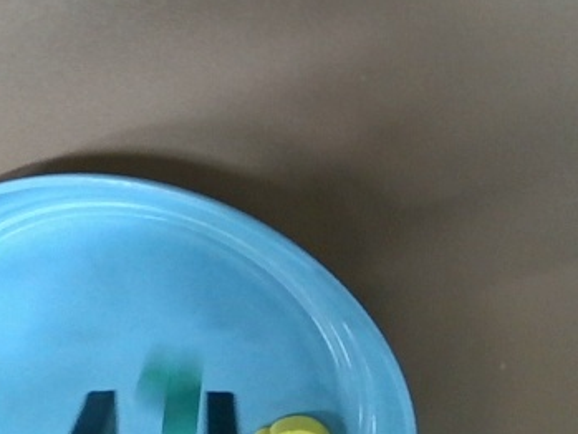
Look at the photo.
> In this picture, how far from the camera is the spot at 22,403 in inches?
approx. 9.2 inches
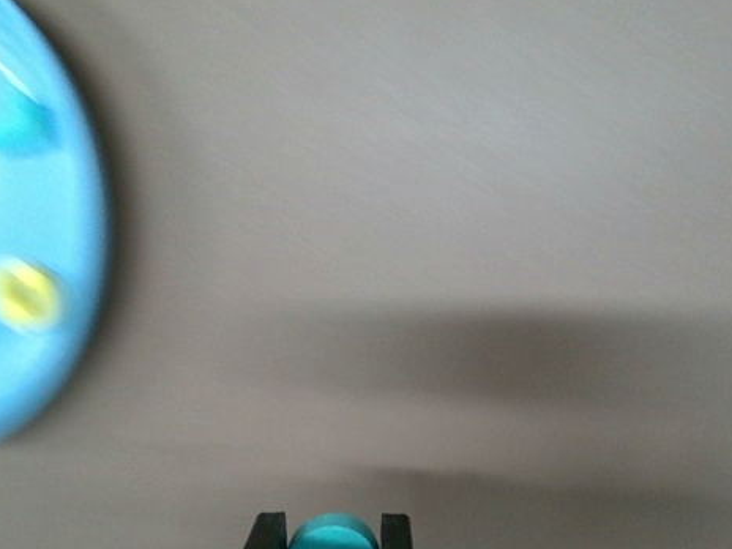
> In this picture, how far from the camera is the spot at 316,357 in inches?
approx. 8.9 inches
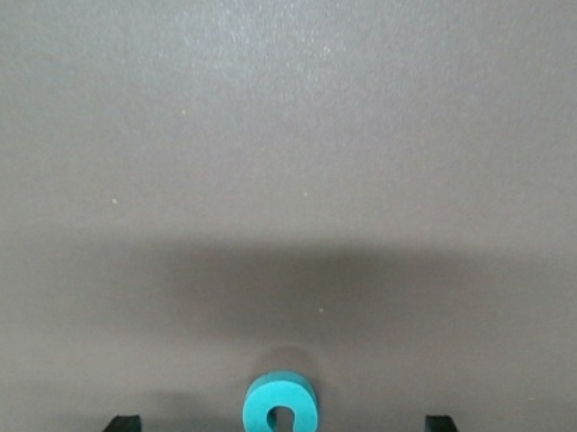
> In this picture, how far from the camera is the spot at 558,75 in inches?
approx. 6.6 inches
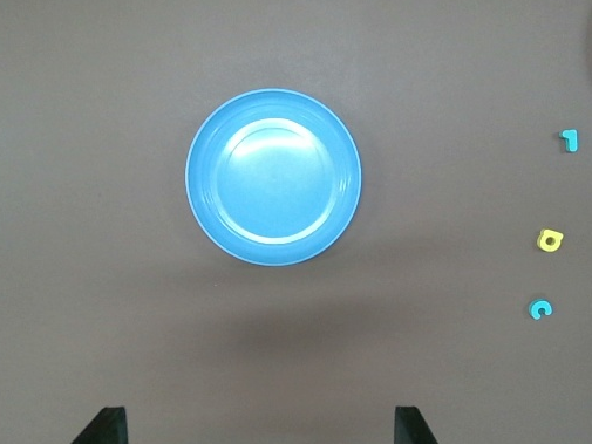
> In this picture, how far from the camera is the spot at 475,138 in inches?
approx. 20.9 inches
